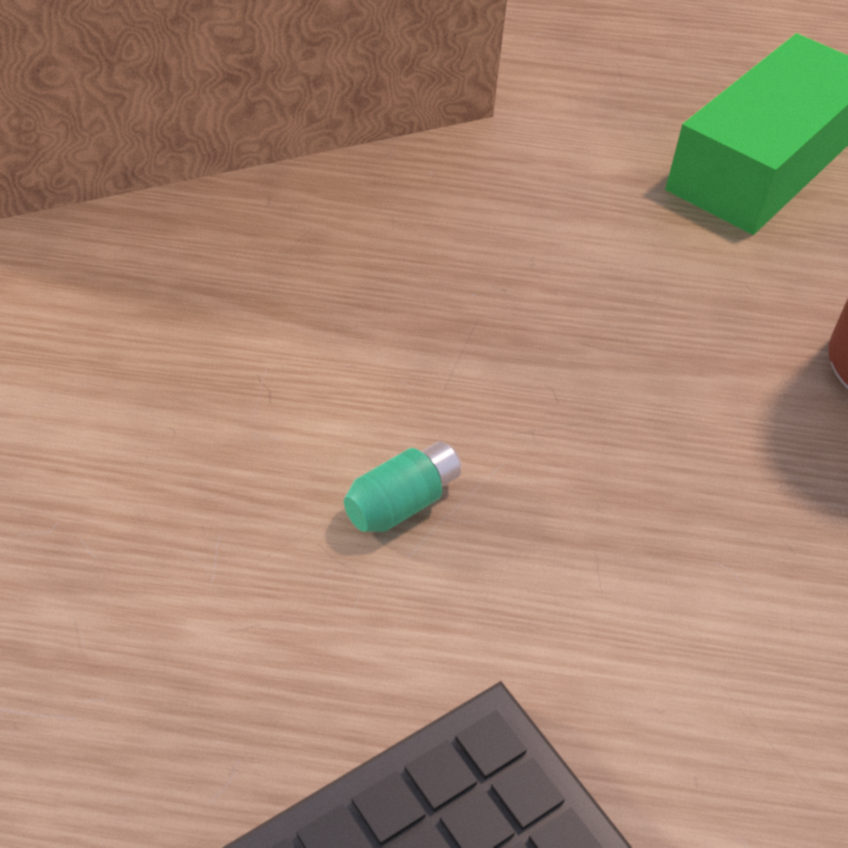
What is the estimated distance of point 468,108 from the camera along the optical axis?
0.611m

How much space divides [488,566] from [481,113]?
27.9 cm

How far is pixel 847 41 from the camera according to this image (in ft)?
2.270

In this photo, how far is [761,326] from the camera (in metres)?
0.528

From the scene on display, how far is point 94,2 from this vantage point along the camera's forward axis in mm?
490

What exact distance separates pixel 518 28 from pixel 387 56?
142mm

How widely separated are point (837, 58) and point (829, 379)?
197 mm

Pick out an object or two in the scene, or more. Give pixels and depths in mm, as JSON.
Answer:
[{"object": "block", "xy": [765, 135], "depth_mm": 558}]

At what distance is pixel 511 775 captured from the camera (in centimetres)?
36.4

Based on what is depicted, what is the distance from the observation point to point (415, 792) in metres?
0.362

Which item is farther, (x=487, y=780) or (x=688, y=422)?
(x=688, y=422)

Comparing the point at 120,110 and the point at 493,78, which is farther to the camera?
the point at 493,78

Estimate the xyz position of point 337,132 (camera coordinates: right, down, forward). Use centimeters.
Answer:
(-4.2, -14.3, 58.8)

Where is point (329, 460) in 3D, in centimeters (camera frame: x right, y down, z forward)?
(-3.7, 1.4, 46.4)

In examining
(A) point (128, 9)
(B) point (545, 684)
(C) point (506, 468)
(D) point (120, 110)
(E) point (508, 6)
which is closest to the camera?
(B) point (545, 684)

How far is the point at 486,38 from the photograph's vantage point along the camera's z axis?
584 millimetres

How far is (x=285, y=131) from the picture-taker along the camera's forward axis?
0.575 meters

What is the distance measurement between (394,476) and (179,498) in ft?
0.272
